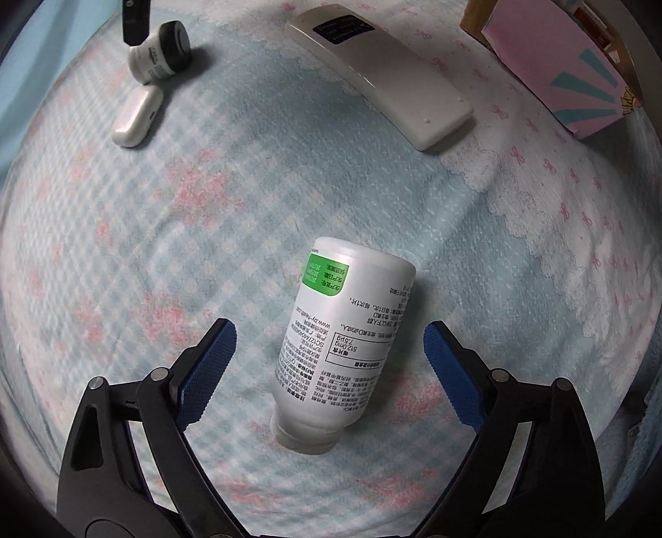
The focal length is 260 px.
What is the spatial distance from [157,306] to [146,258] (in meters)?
0.035

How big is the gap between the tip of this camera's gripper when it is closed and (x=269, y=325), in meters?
0.037

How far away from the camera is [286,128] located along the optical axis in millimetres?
148

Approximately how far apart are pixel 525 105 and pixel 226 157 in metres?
0.247

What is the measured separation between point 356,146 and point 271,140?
0.175 ft

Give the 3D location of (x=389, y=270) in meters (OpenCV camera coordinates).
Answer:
(0.022, 0.007, 0.096)

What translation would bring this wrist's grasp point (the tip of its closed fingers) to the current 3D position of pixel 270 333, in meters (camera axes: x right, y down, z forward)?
(-0.035, 0.012, 0.007)

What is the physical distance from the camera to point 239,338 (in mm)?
138

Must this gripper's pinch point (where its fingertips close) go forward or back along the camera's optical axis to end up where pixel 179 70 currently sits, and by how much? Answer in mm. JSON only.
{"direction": "forward", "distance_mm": 19}

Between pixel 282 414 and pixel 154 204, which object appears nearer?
pixel 282 414

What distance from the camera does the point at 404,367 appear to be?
0.133m

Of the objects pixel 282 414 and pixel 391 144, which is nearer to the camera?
pixel 282 414

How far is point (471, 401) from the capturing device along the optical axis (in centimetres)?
6.3

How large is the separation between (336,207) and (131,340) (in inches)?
6.99

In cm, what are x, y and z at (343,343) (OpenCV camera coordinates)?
(0.4, 3.5, 9.4)

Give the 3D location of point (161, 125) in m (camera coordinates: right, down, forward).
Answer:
(-0.135, -0.101, 0.151)

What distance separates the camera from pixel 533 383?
0.124 metres

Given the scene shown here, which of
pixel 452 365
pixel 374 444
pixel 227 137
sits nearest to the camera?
pixel 452 365

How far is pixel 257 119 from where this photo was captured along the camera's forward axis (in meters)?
0.149

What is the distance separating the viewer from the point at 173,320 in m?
0.139

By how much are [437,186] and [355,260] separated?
85mm

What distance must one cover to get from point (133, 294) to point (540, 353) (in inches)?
11.66

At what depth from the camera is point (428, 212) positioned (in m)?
0.142

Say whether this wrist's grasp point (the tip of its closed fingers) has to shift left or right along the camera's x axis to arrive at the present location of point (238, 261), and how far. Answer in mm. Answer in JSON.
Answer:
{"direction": "left", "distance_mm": 54}

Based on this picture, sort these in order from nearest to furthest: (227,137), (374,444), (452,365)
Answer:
(452,365), (374,444), (227,137)

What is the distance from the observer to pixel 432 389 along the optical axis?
0.130 m
